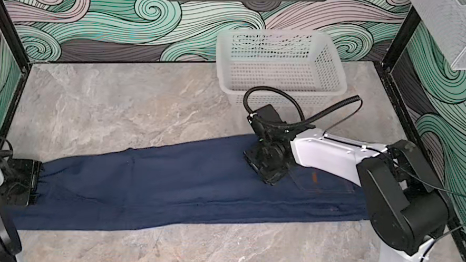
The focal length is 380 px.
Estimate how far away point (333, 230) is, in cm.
89.3
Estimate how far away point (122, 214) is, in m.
0.908
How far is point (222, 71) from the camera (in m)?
1.091
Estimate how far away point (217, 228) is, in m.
0.896
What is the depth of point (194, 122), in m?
1.104
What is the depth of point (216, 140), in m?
1.055
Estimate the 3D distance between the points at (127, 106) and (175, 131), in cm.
16.9
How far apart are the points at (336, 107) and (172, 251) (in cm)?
48.3
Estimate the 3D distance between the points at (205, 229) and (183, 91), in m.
0.437
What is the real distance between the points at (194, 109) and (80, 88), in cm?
36.3
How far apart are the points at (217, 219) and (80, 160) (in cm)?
37.7
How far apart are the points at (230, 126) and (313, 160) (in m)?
0.435
